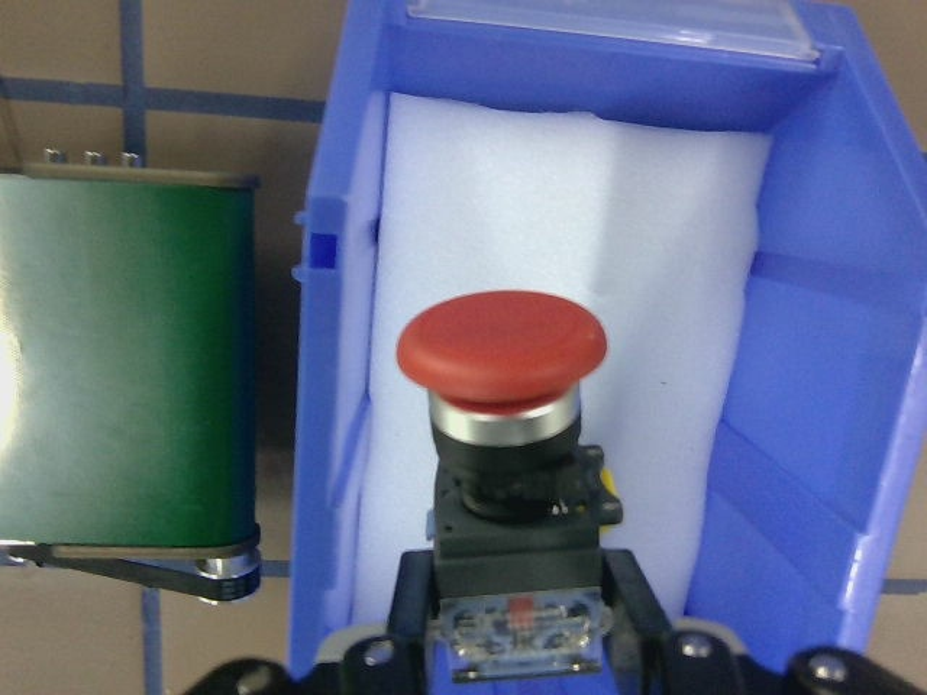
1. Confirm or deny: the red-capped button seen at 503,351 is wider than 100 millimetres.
No.
